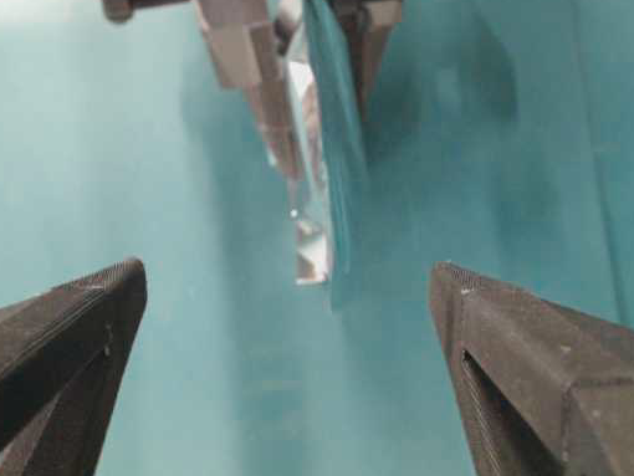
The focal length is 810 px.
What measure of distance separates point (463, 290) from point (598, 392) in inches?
1.67

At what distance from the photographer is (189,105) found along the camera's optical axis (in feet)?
1.304

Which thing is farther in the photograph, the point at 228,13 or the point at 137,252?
the point at 137,252

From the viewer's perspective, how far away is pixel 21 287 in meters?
0.383

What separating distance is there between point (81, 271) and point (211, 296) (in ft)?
0.209

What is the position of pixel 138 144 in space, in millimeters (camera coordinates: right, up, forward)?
(-87, 46, 394)

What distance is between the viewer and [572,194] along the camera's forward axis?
1.314 feet

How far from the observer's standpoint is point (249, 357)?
0.384 m

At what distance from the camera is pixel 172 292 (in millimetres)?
386

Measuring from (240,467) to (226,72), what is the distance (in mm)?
183

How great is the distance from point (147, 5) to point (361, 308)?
6.68 inches

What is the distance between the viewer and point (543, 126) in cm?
40.4

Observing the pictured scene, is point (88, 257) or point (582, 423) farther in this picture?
point (88, 257)

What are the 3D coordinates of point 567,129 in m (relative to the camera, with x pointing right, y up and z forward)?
(0.124, 0.054, 0.404)

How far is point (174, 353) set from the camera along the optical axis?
0.383 metres

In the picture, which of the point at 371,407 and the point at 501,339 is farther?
the point at 371,407

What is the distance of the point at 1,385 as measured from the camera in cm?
9.5

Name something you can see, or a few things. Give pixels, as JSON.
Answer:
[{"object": "bag", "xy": [321, 154]}]
